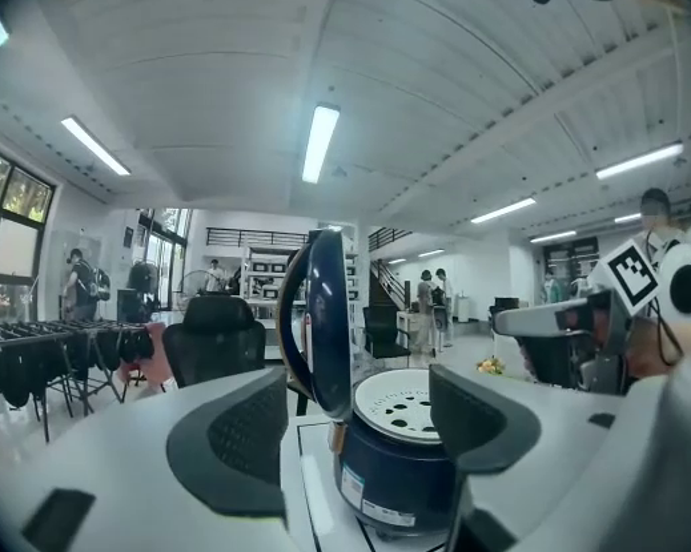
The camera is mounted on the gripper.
Input: Depth to the spot at (224, 197), please.
A: 32.4ft
B: 18.3ft
C: 57.3ft
D: 10.3ft
Output: D
Input: Please tell me the depth of the spot at (458, 359) as seen from the camera.
A: 2.6ft
B: 1.3ft
C: 9.6ft
D: 5.0ft
Output: C
Input: Depth-wise, the spot at (273, 142) or the spot at (525, 236): which comes first?
A: the spot at (525, 236)
B: the spot at (273, 142)
Output: B
Input: Need to know the nearer one: the spot at (461, 353) or the spot at (360, 152).
A: the spot at (461, 353)
B: the spot at (360, 152)
Output: B
Input: How far away from the viewer does the spot at (257, 166) sit?
A: 8.0ft
B: 4.6ft
Output: A
